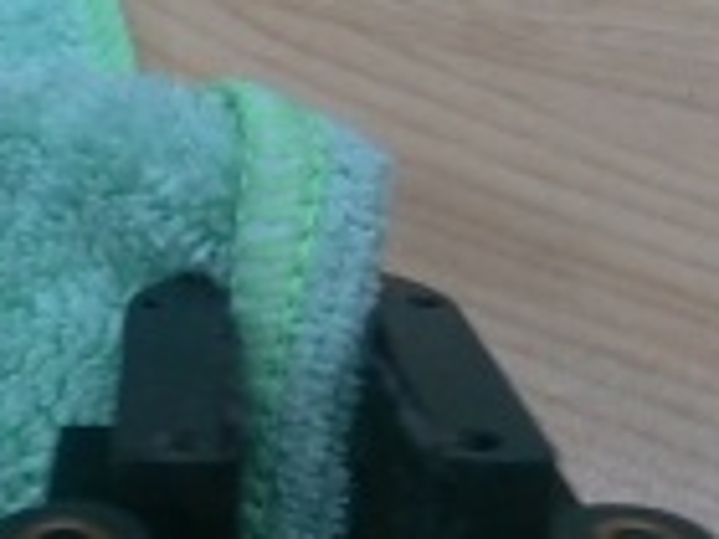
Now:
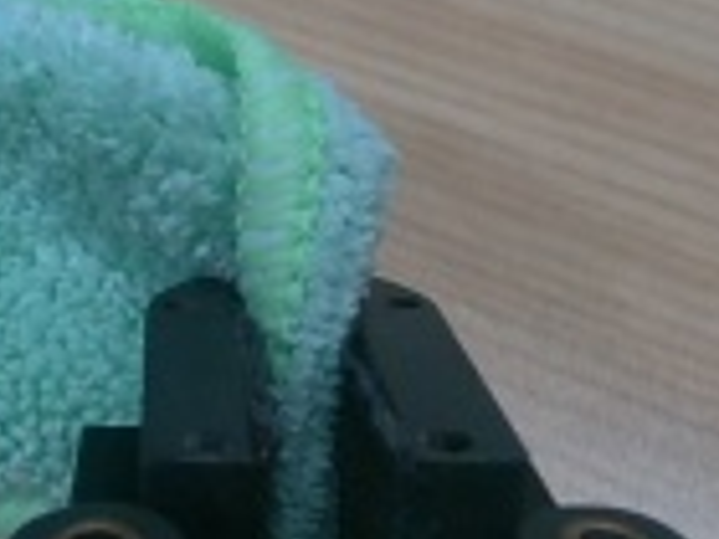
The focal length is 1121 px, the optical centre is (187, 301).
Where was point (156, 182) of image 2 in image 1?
moved
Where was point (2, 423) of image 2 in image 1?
out of view
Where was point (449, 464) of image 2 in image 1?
on the gripper
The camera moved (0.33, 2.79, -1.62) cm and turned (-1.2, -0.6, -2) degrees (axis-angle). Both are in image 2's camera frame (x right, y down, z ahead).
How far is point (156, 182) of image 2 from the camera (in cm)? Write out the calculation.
Same point in image 1: it moved, so can't triangulate
Estimated depth ≈ 11.0 cm
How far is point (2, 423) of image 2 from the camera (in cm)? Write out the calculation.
Same point in image 1: out of view, so can't triangulate
Estimated depth ≈ 10.5 cm
